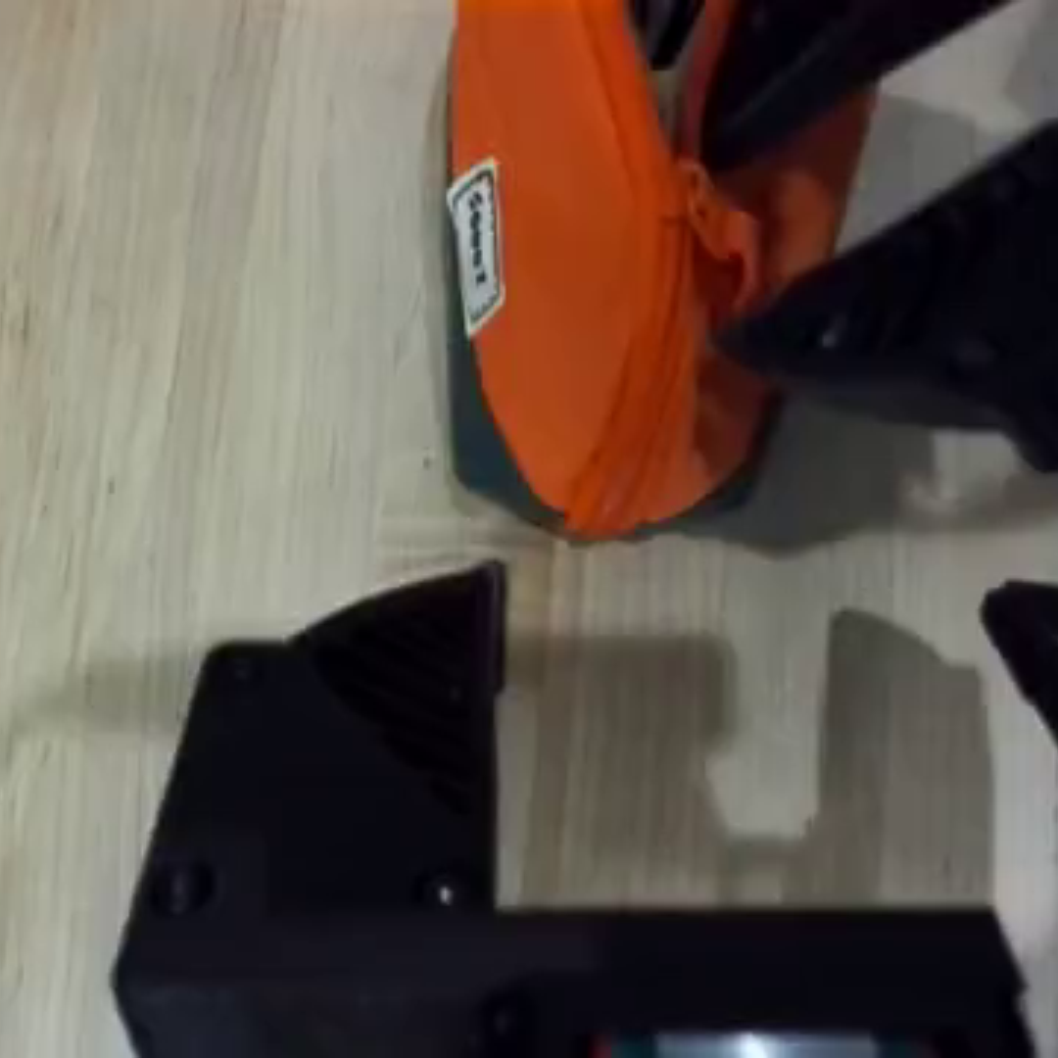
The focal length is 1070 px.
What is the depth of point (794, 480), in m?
0.292
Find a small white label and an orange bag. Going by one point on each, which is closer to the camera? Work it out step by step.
Small white label: at (474, 189), depth: about 25.4 cm
Orange bag: at (618, 245), depth: about 22.1 cm
Compare the depths: 22.1 < 25.4
Answer: orange bag
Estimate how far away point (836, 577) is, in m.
0.288
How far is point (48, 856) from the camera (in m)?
0.266
